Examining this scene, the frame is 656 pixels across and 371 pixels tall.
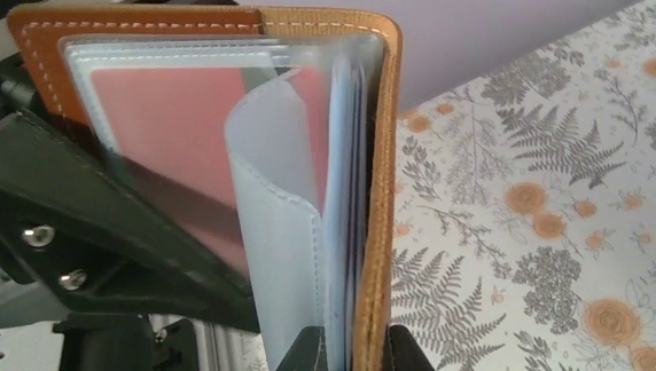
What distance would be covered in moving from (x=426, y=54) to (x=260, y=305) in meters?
0.582

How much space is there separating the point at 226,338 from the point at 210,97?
1.499 feet

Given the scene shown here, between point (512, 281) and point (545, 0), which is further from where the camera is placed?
point (545, 0)

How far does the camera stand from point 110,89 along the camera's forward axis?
108 mm

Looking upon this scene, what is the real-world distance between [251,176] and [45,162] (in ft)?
0.176

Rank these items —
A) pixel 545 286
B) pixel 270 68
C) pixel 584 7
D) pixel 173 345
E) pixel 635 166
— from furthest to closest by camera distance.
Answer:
pixel 584 7, pixel 173 345, pixel 635 166, pixel 545 286, pixel 270 68

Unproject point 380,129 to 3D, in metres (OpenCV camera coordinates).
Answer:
(0.009, -0.010, 0.088)

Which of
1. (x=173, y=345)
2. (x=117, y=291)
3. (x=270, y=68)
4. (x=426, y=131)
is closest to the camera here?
(x=270, y=68)

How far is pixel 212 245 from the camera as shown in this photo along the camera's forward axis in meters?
0.120

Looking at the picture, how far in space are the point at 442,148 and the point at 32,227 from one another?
0.505m

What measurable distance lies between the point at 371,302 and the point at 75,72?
8.0 cm

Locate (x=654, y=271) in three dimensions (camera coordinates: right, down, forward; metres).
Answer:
(0.279, 0.074, 0.407)

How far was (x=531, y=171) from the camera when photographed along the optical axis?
515 mm

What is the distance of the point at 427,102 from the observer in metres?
0.640

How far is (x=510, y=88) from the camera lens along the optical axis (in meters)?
0.603

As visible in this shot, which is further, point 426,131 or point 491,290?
point 426,131

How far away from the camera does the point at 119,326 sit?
395 millimetres

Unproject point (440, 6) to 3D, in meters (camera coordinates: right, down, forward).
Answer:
(0.141, -0.223, 0.600)

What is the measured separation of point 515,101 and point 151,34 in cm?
55.9

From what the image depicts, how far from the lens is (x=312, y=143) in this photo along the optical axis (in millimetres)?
95

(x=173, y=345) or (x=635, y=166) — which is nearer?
(x=635, y=166)

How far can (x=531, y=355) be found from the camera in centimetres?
40.0

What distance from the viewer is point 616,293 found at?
40.6 cm
